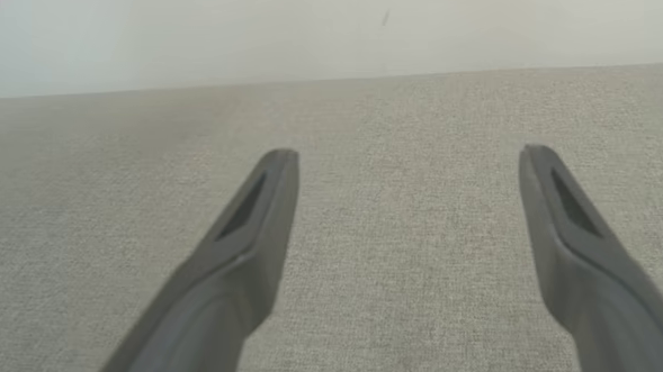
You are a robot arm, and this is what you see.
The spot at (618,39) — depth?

533 millimeters

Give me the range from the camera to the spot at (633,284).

73 millimeters

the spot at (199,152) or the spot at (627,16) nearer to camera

the spot at (199,152)

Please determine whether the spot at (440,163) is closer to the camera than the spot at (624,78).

yes

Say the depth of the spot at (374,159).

331 millimeters

